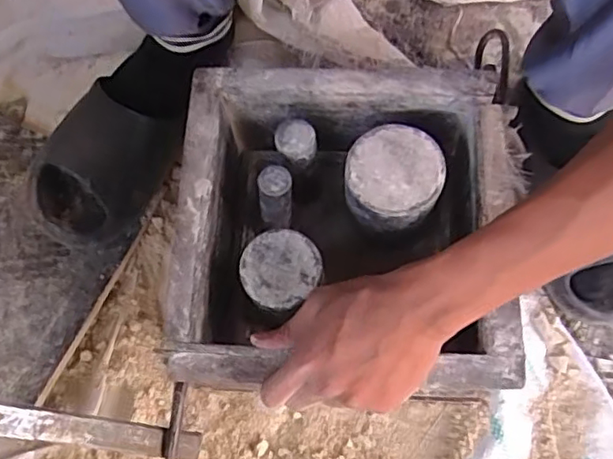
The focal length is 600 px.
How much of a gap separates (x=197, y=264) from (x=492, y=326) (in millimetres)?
213

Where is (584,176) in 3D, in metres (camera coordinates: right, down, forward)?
(0.145, -0.028, 0.311)

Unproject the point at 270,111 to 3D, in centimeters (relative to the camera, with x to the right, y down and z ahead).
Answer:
(-3.0, -10.0, 50.9)

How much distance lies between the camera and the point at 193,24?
0.474 meters

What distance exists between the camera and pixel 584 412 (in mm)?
505

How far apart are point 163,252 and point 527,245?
34.6 cm

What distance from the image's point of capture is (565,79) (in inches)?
16.88

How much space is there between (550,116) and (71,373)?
47.8 centimetres

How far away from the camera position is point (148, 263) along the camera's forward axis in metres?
0.565

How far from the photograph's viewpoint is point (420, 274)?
0.368m

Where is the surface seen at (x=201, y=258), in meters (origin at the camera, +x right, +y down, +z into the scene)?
(-0.077, 0.021, 0.443)

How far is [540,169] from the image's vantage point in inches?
21.75

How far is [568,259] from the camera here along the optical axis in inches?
12.83

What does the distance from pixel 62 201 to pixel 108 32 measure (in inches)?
7.95

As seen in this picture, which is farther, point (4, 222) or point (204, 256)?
point (4, 222)

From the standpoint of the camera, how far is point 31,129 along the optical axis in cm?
60.0

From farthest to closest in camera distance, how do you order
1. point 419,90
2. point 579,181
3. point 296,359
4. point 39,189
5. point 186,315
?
point 39,189 → point 419,90 → point 186,315 → point 296,359 → point 579,181

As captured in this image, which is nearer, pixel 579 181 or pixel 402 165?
pixel 579 181

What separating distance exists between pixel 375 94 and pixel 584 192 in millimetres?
212

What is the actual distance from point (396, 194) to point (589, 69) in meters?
0.155

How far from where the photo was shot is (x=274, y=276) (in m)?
0.433

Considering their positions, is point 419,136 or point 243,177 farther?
point 243,177

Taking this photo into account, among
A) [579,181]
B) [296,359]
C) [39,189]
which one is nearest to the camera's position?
[579,181]
